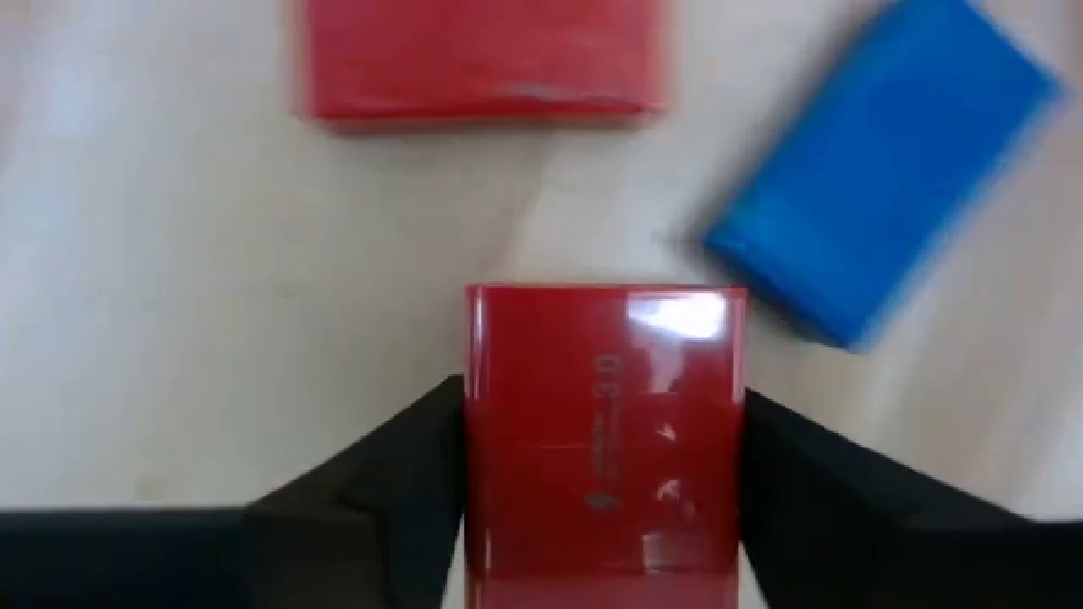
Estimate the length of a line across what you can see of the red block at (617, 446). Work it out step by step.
Actual span ≈ 4.2 cm
Endpoints: (467, 446), (738, 446)
Span in pixels = 738 - 467 = 271 px
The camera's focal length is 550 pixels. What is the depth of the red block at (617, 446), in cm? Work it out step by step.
Depth = focal length * actual span / span in pixels = 550 * 4.2 / 271 = 8.5 cm
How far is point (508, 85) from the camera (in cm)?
9.4
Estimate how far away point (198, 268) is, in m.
0.11
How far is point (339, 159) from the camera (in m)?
0.11
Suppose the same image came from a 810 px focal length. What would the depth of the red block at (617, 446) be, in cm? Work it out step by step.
Depth = focal length * actual span / span in pixels = 810 * 4.2 / 271 = 12.6 cm
